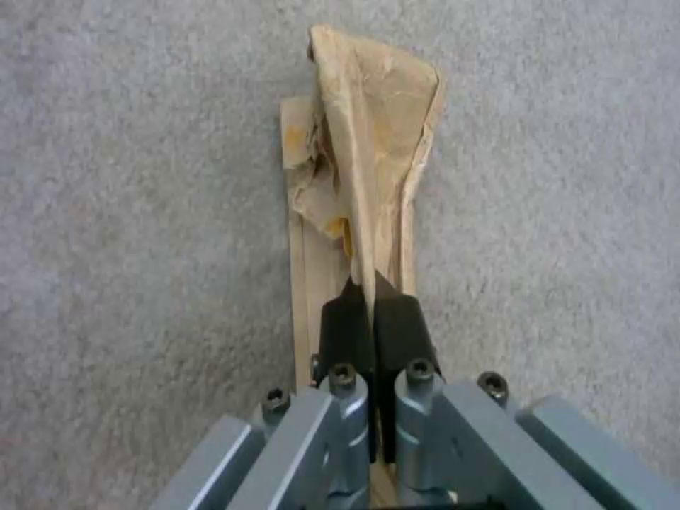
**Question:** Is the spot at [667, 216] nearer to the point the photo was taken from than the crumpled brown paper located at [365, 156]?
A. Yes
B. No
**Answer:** B.

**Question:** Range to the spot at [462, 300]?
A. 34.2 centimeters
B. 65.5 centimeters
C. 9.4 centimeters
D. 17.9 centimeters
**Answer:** D.

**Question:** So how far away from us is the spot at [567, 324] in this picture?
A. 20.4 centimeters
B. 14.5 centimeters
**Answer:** A.

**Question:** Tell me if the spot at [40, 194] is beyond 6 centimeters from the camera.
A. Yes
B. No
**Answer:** A.

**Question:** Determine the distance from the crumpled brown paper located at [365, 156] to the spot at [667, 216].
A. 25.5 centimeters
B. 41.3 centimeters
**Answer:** A.

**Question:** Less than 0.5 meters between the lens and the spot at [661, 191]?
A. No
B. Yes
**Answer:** B.

